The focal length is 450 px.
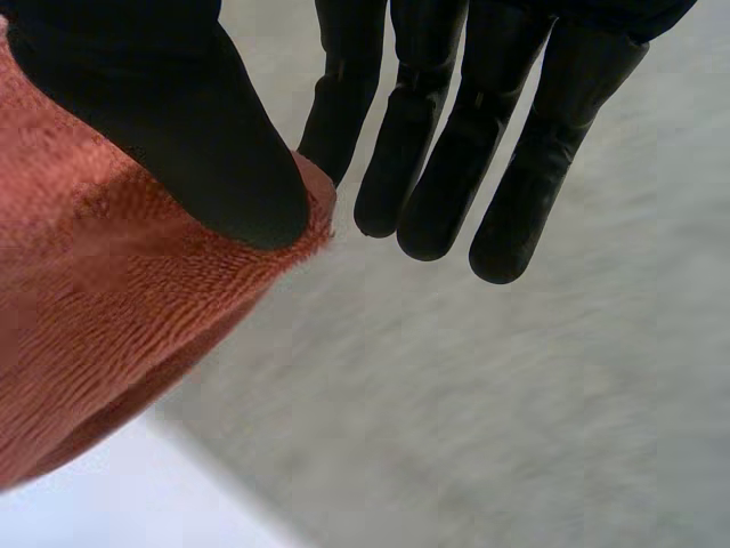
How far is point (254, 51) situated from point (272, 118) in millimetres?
108

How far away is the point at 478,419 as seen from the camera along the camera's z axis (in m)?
0.550

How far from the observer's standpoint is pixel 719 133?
21.43 inches

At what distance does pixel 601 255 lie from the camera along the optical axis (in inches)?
21.72

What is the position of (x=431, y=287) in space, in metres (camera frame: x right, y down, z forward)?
(0.091, 0.022, 0.577)

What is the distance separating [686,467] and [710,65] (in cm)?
48.6

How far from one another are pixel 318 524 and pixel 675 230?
0.571 meters

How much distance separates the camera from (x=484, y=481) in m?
0.541

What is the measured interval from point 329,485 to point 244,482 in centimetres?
11.0

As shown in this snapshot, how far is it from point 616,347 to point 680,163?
24.0 centimetres

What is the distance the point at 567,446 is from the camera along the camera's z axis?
1.745ft

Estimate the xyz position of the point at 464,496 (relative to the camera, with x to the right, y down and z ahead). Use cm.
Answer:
(12.6, 27.4, 54.2)

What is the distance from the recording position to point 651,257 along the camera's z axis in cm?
54.2

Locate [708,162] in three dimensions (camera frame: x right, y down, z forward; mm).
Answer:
(424, -131, 543)

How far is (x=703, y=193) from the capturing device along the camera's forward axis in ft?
1.772

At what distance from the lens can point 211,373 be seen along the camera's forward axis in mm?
603

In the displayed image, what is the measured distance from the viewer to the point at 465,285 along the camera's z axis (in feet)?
1.874

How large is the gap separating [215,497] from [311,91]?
536 mm
